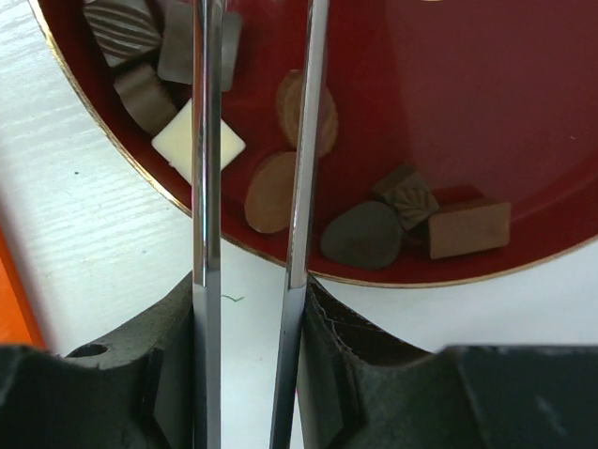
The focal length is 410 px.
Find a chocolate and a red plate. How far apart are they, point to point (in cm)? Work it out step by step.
Chocolate: pixel (361, 237), depth ≈ 17.5 cm
Red plate: pixel (491, 91), depth ≈ 17.3 cm
Offset in the image plane ≈ 8.4 cm
Depth offset = 17.5 - 17.3 = 0.2 cm
Straight-line distance = sqrt(offset in the image plane^2 + depth offset^2) = sqrt(8.4^2 + 0.2^2) = 8.4 cm
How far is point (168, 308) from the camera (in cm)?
10.1
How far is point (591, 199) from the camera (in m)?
0.18
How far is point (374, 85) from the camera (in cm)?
16.9
